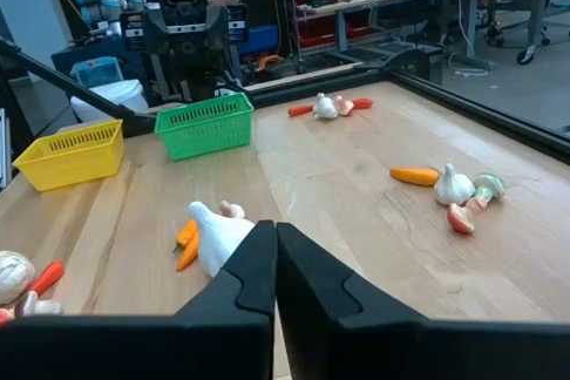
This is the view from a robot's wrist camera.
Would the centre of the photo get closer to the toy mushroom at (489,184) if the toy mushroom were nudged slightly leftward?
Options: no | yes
yes
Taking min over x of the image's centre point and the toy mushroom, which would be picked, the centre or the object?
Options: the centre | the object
the centre
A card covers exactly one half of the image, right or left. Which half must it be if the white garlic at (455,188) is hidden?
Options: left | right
right
